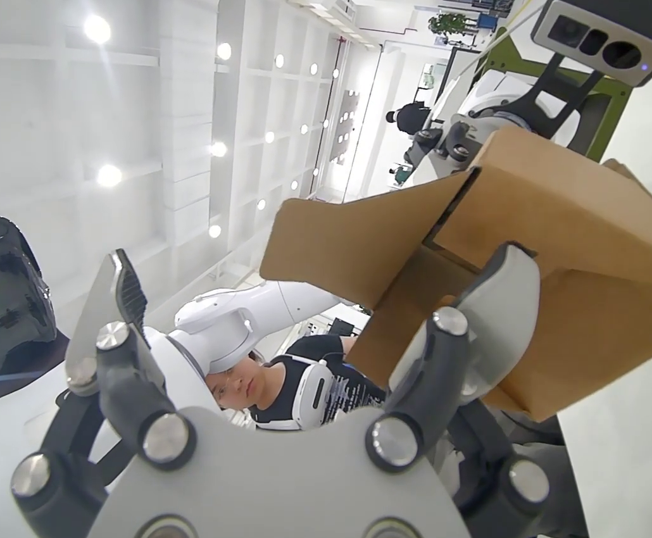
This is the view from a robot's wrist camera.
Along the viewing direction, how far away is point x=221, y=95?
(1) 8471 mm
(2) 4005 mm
(2) 4005 mm
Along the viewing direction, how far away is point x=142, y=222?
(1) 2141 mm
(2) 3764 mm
(2) 3764 mm
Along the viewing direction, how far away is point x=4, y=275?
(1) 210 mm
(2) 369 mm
(2) 369 mm
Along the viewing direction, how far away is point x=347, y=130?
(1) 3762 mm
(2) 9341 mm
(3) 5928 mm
(3) 5928 mm
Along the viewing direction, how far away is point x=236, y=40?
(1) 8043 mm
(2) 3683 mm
(2) 3683 mm
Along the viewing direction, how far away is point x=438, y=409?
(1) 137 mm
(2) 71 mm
(2) 71 mm
